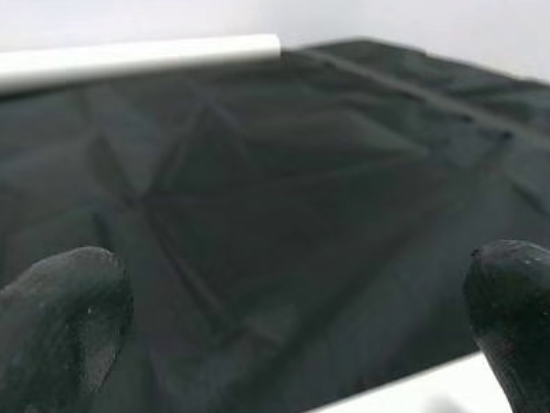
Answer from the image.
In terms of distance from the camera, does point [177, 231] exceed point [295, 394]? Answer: yes
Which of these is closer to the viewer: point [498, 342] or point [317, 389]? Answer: point [498, 342]
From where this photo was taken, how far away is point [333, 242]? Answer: 26.3cm
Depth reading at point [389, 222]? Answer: 28.0cm
